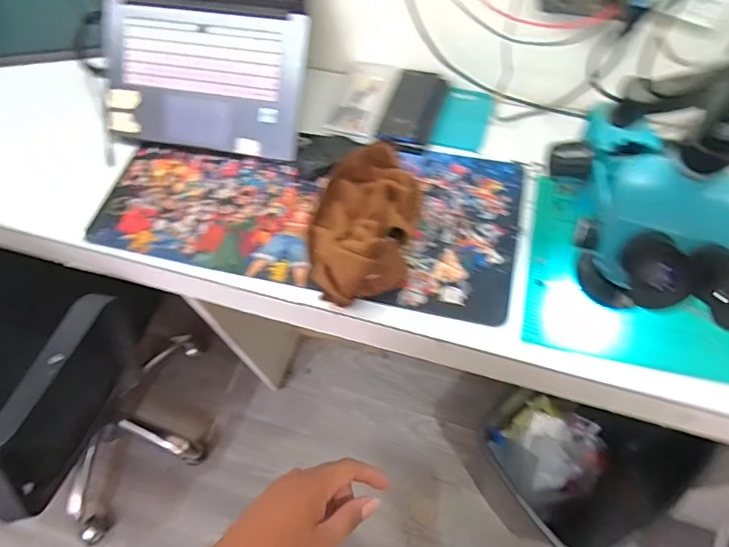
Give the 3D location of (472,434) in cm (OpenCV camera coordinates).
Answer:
(29.3, 43.5, 129.7)

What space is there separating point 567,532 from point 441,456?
1.120 ft

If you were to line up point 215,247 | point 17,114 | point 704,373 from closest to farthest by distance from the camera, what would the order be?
point 704,373 < point 215,247 < point 17,114

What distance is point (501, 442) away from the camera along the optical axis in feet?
4.00

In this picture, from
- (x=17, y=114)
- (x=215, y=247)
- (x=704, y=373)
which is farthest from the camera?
(x=17, y=114)

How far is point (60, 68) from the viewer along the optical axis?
40.23 inches

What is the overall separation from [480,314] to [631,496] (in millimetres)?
798

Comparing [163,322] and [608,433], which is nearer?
[608,433]

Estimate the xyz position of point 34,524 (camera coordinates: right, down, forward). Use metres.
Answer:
(-0.896, 0.682, 1.305)

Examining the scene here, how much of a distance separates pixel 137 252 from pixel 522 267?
1.952ft

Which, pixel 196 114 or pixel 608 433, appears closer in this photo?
pixel 196 114

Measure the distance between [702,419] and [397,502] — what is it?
0.88m

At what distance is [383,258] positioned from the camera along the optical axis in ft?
2.13

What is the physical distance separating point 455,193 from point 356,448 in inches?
35.47

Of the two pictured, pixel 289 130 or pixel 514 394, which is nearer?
pixel 289 130

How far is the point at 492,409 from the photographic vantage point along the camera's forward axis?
50.76 inches

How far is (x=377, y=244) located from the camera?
2.101 ft

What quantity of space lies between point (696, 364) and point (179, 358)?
130.2 cm

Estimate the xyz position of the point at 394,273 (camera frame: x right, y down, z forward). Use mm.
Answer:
(41, 0, 662)

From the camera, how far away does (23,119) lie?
1.02m

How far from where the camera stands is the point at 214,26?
78.0cm

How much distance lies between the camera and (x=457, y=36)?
709mm

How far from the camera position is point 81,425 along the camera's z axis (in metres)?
0.94
